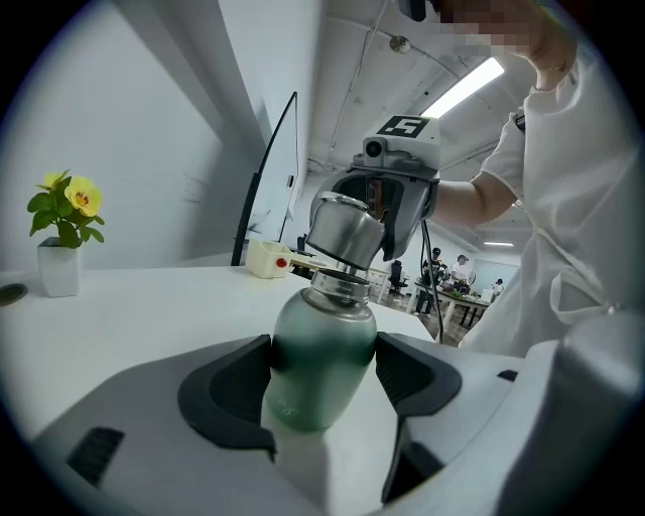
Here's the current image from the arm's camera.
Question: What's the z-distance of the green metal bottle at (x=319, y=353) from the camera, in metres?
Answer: 0.080 metres.

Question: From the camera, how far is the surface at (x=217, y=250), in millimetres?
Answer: 999 millimetres.

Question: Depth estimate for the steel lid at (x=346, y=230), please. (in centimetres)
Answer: 8.3 centimetres.

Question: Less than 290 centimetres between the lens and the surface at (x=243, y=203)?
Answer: Yes.

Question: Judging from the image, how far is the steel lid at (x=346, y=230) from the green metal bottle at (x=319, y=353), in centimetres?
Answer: 7.3 centimetres.

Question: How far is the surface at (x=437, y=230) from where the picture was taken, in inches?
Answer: 189.3 inches.

